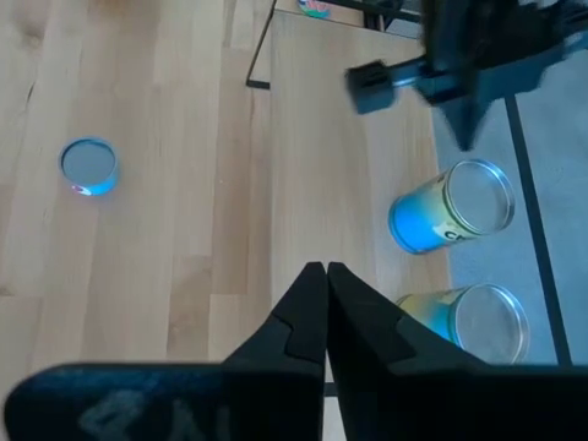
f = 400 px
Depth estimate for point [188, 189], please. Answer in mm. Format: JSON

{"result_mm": 518}

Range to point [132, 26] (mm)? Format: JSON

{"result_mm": 555}

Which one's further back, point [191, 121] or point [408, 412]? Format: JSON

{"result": "point [191, 121]"}

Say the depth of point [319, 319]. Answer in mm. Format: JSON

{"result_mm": 73}

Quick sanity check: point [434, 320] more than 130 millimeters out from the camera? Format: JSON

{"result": true}

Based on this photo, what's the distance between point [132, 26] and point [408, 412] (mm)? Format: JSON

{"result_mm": 638}

